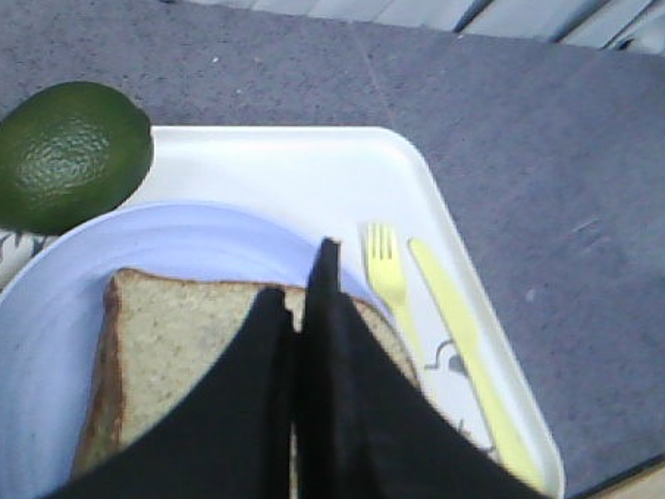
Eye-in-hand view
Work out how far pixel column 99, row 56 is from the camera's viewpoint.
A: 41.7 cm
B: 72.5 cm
A
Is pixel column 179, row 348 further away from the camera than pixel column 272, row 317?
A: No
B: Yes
B
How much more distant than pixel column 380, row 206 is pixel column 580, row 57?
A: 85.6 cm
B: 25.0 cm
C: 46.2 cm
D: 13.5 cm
B
